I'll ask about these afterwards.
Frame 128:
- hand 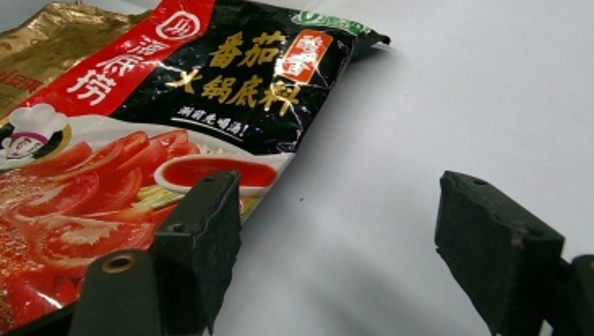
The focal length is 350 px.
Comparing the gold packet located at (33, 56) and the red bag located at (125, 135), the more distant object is the gold packet.
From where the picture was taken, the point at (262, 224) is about 0.15 m away.
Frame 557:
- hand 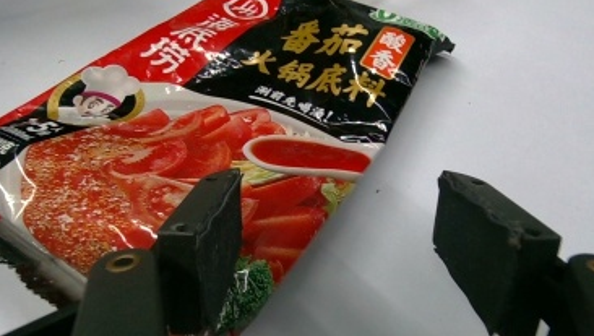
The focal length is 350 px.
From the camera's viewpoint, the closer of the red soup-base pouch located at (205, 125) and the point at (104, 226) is the point at (104, 226).
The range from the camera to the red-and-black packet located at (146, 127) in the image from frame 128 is 0.17 m.
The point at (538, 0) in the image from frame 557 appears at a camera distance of 0.27 m.
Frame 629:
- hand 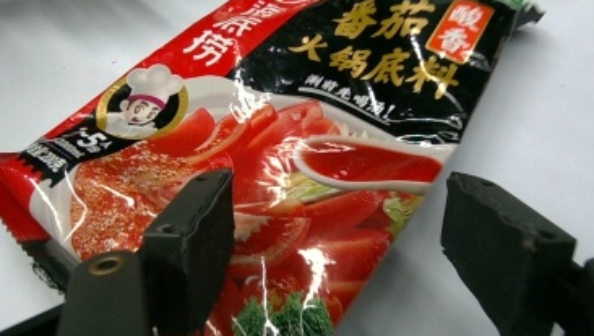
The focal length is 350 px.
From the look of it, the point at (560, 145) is 0.14 m from the camera.
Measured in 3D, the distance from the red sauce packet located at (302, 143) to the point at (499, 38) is 0.09 m.
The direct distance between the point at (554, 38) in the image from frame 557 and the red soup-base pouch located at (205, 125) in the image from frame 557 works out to 0.24 m.
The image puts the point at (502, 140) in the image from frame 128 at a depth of 0.16 m.
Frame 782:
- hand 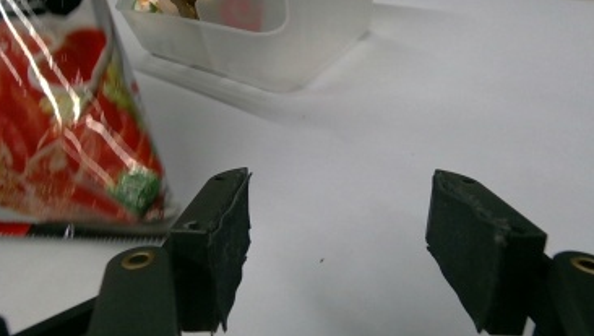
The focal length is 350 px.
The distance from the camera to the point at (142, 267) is 0.07 m.
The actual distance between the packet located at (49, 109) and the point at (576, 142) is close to 0.27 m.
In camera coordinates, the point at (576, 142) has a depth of 0.19 m.
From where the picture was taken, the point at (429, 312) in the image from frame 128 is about 0.12 m away.
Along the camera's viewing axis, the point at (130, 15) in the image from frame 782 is 0.33 m out.
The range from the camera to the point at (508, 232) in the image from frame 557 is 0.07 m.
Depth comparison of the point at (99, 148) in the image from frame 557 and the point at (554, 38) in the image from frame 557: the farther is the point at (554, 38) in the image from frame 557.
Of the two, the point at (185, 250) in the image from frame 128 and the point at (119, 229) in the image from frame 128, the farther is the point at (119, 229) in the image from frame 128.
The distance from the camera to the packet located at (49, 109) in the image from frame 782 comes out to 0.17 m.
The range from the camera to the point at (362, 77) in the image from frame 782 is 0.27 m.
